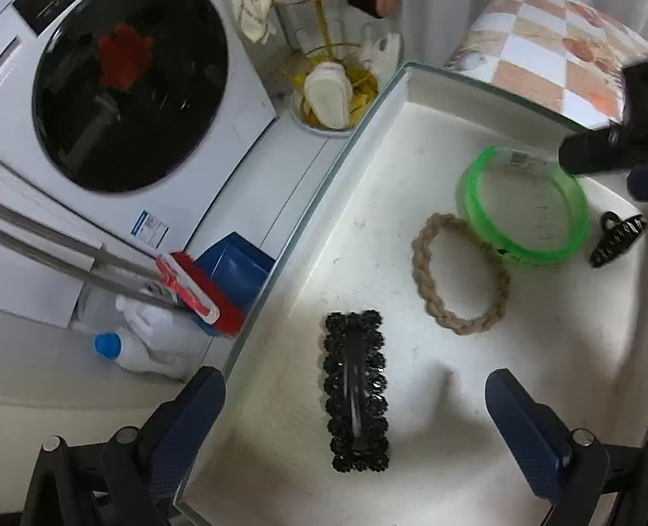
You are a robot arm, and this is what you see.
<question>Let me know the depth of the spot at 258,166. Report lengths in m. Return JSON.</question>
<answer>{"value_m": 0.93}</answer>
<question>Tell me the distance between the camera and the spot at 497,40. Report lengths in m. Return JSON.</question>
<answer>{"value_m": 0.21}</answer>
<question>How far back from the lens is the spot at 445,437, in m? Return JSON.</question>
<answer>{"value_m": 0.12}</answer>
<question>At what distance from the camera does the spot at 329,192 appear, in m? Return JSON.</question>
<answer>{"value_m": 0.15}</answer>
